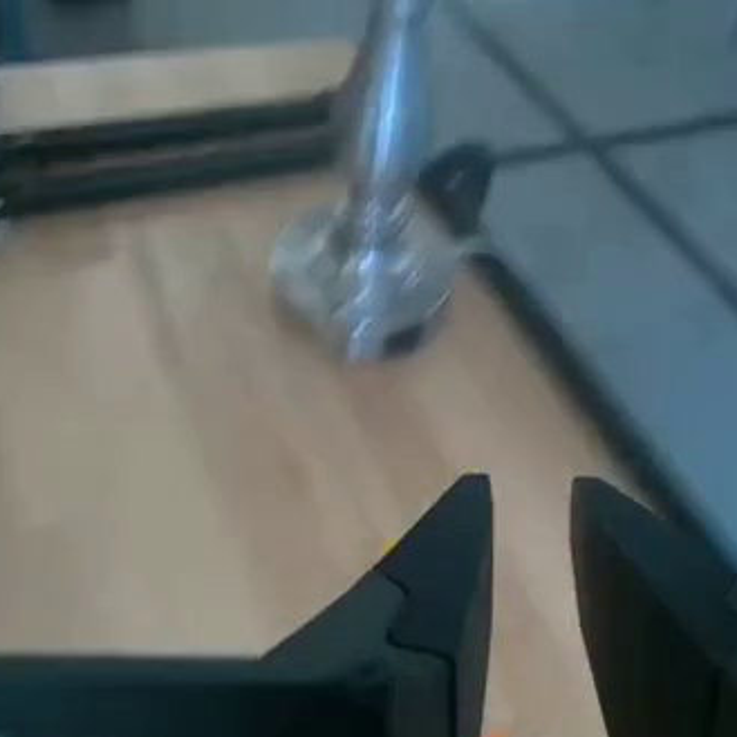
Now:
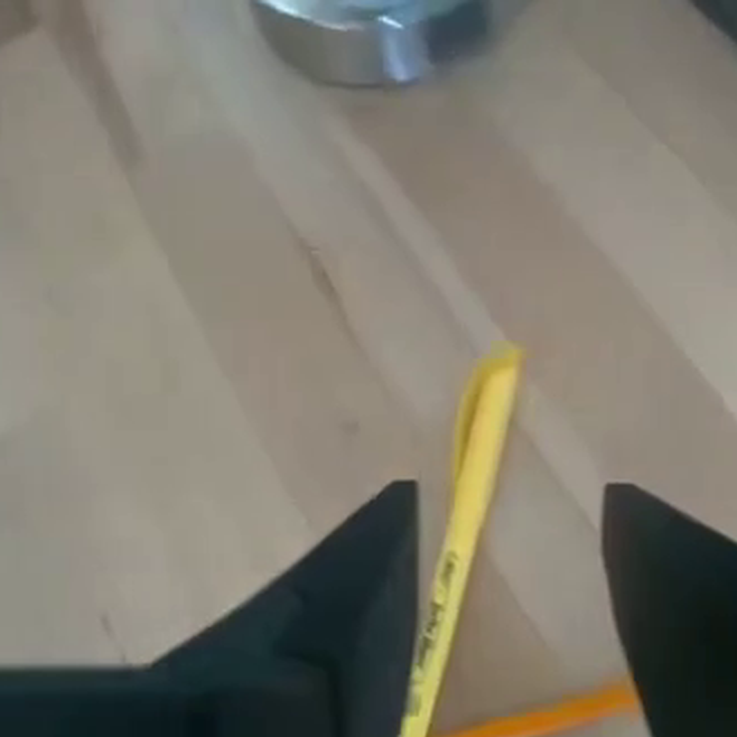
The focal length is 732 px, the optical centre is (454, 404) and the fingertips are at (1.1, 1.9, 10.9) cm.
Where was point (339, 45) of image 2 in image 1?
[329, 337]
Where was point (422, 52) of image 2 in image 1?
[378, 352]
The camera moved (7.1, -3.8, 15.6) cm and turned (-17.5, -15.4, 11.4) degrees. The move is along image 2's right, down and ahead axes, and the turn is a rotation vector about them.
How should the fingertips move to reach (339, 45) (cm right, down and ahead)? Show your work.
In image 1: (329, 337)
Lens distortion: small
With the camera's turn undone = (329, 337) rotated by (17.5, 15.4, -11.4) degrees = (491, 108)
Shift in x = 491 - 339 = 152 px
Pixels from centre = 491 - 454 = 37 px
Depth = (focal length * move right - pixels from centre * move ahead) / shift = (732 * 7.1 - 37 * 15.6) / 152 = (5197.2 - 577.2) / 152 = 4620 / 152 = 30.4 cm
Right of the camera = (x - centre x) * depth / focal length = (339 - 454) * 30.4 / 732 = -4.8 cm
Down from the camera = (y - centre y) * depth / focal length = (45 - 404) * 30.4 / 732 = -14.9 cm
From the fingertips = (right, down, depth) - fingertips = (-4.8, -14.9, 30.4) - (1.1, 1.9, 10.9) = (-5.9, -16.8, 19.5) cm
Between the fingers? no
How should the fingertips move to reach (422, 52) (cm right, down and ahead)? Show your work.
In image 1: (378, 352)
Lens distortion: small
With the camera's turn undone = (378, 352) rotated by (17.5, 15.4, -11.4) degrees = (545, 111)
Shift in x = 545 - 422 = 123 px
Pixels from centre = 545 - 454 = 91 px
Depth = (focal length * move right - pixels from centre * move ahead) / shift = (732 * 7.1 - 91 * 15.6) / 123 = (5197.2 - 1419.6) / 123 = 3777.6 / 123 = 30.7 cm
Right of the camera = (x - centre x) * depth / focal length = (422 - 454) * 30.7 / 732 = -1.3 cm
Down from the camera = (y - centre y) * depth / focal length = (52 - 404) * 30.7 / 732 = -14.8 cm
From the fingertips = (right, down, depth) - fingertips = (-1.3, -14.8, 30.7) - (1.1, 1.9, 10.9) = (-2.4, -16.7, 19.8) cm
Between the fingers? no
